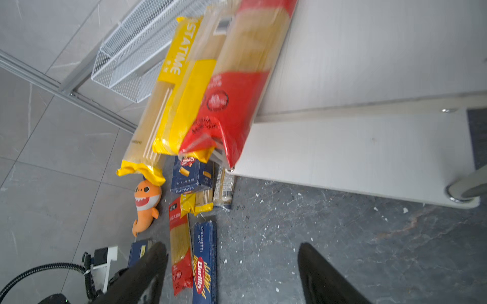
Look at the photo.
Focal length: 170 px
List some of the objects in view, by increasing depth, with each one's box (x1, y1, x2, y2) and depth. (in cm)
1. red pasta package: [180, 0, 297, 167], 17.4 cm
2. yellow pasta package: [153, 0, 240, 163], 21.2 cm
3. yellow pasta package: [116, 18, 201, 186], 24.8 cm
4. clear plastic pasta package: [116, 83, 170, 186], 24.9 cm
5. white wire basket: [91, 0, 218, 103], 46.3 cm
6. blue pasta box: [193, 221, 217, 304], 46.9 cm
7. clear plastic pasta package: [213, 167, 236, 209], 56.5 cm
8. red pasta package: [169, 197, 193, 296], 56.6 cm
9. blue pasta box: [170, 157, 214, 194], 58.7 cm
10. clear plastic pasta package: [194, 189, 214, 216], 58.7 cm
11. yellow pasta package: [180, 189, 214, 216], 60.9 cm
12. orange shark toy: [132, 180, 162, 237], 69.6 cm

